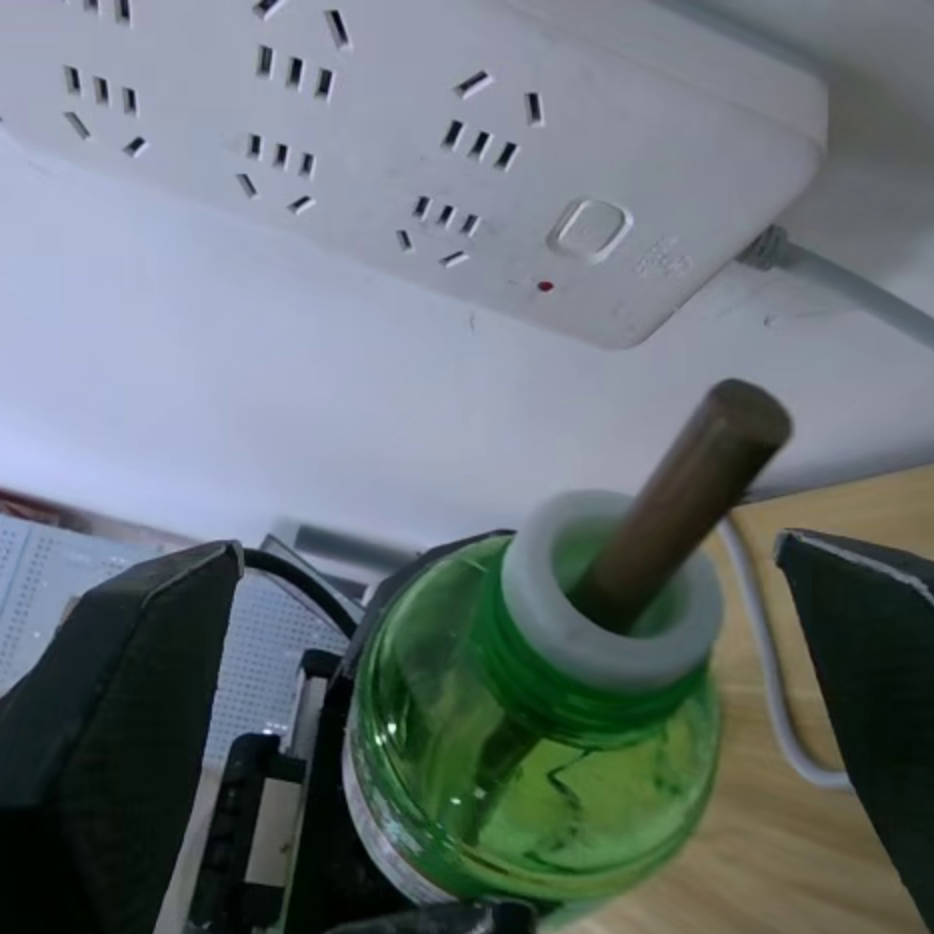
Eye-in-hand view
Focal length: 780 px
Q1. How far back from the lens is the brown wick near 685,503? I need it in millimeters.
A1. 69

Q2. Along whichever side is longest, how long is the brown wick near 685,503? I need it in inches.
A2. 1.1

